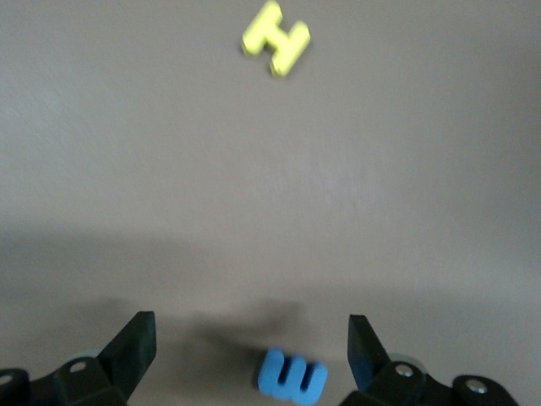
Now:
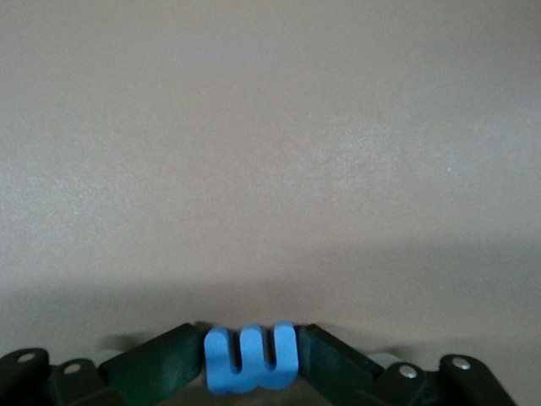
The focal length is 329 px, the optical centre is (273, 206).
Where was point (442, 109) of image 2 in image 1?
[423, 240]
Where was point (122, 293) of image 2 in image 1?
[168, 303]
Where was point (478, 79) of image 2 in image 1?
[452, 227]
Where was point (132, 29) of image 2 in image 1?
[233, 111]
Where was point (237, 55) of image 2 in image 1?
[301, 157]
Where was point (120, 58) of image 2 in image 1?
[218, 130]
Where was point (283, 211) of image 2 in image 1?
[298, 277]
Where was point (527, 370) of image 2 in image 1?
out of view
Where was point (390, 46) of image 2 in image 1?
[404, 186]
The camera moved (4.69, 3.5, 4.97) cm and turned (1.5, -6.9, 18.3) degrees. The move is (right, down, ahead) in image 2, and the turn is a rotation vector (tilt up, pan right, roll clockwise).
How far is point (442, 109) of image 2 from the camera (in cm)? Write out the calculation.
In image 1: (423, 240)
Lens distortion: small
With the camera's turn undone = (423, 240) rotated by (-1.5, 6.9, -18.3) degrees = (478, 192)
Parallax in y = 192 − 109 = 83 px
Pixels from centre = 192 − 206 = -14 px
Depth = (focal length × move down − pixels from centre × move ahead) ÷ parallax = (329 × 3.5 − (-14) × 4.97) ÷ 83 = (1151.5 − (-69.58)) ÷ 83 = 1221.08 ÷ 83 = 14.7 cm
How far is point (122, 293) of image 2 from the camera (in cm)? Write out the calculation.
In image 1: (168, 303)
Lens distortion: small
With the camera's turn undone = (168, 303) rotated by (-1.5, 6.9, -18.3) degrees = (245, 331)
Parallax in x = 245 − 122 = 123 px
Pixels from centre = 245 − 273 = -28 px
Depth = (focal length × move right − pixels from centre × move ahead) ÷ parallax = (329 × 4.69 − (-28) × 4.97) ÷ 123 = (1543.01 − (-139.16)) ÷ 123 = 1682.17 ÷ 123 = 13.7 cm
